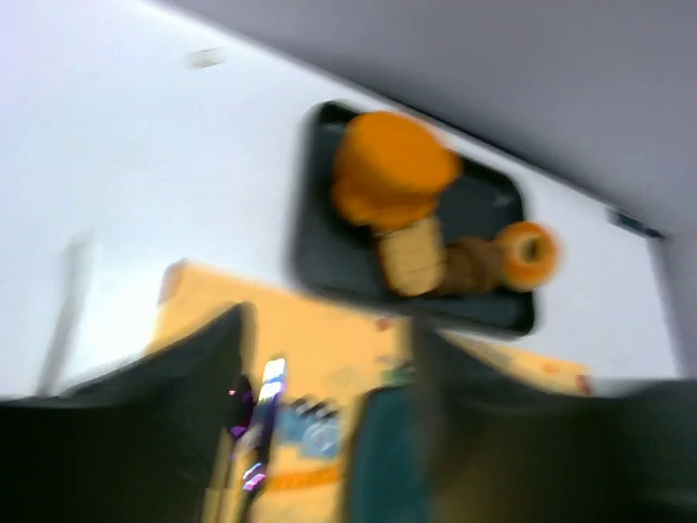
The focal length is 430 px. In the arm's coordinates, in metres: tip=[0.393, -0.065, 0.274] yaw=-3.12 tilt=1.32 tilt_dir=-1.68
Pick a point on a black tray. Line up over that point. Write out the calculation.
Black tray: at (334, 256)
Spot straight below the gripper: (196, 392)
Offset right in the picture ~ 0.122 m
Offset up in the picture ~ 0.147 m
Picture right, in the arm's axes = (cos(yaw), sin(yaw)) = (cos(-3.12), sin(-3.12)) = (-1.000, -0.022)
Picture up, in the arm's axes = (-sin(yaw), cos(yaw)) = (0.022, -1.000)
Move = offset right * picture right + offset up * picture up = 0.122 * (-1.000, -0.022) + 0.147 * (0.022, -1.000) = (-0.119, -0.150) m
New position = tip + move = (0.393, -0.065) + (-0.119, -0.150) = (0.274, -0.215) m
Distance to move = sqrt((-0.119)**2 + (-0.150)**2) = 0.191 m
Lined up before moving (within 0.02 m)? 0.191 >= 0.02, so no
